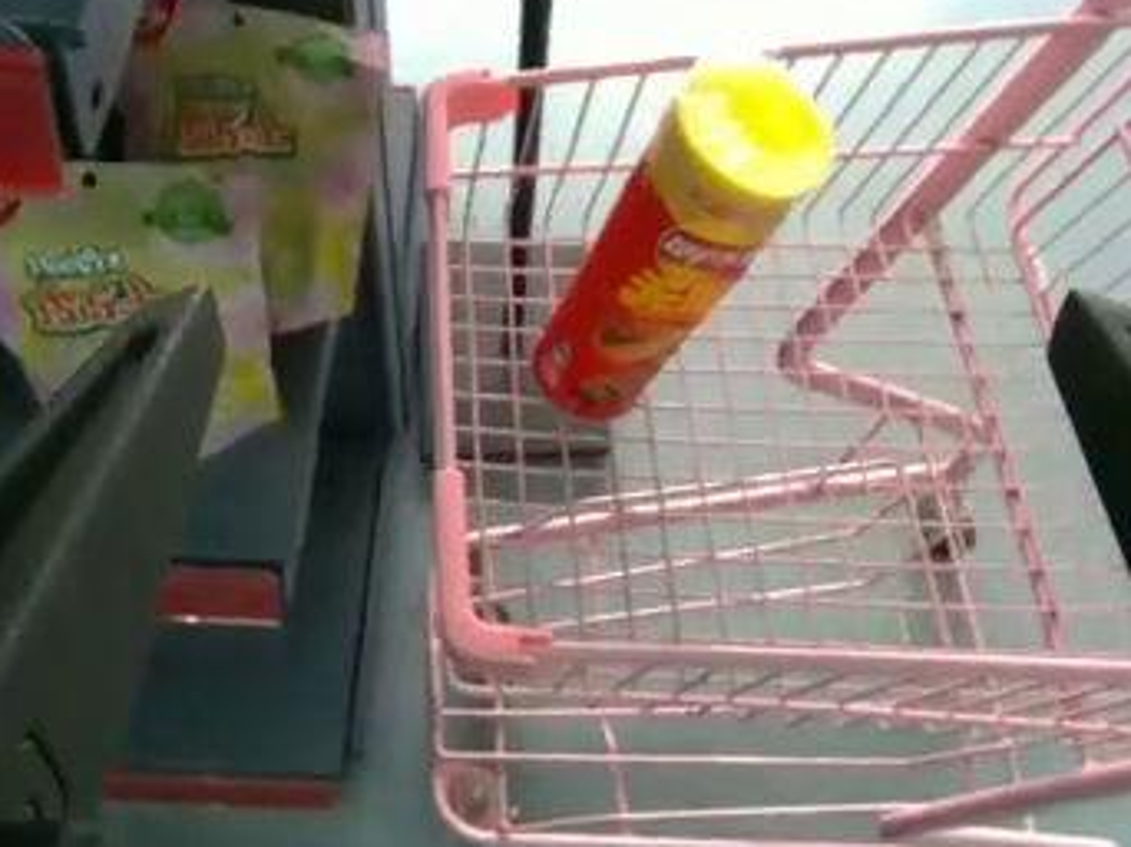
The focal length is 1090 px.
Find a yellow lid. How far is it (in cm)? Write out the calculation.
Position in the image: (755, 127)
Opposite edges: (721, 68), (792, 199)
Apparent size = sqrt((792 - 721)^2 + (199 - 68)^2) = 149 px
Actual size: about 6.0 cm
Distance = focal length * actual size / apparent size = 1090 * 6.0 / 149 = 43.9 cm
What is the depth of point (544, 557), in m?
1.16
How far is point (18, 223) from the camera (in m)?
0.54
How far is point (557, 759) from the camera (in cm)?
102.7
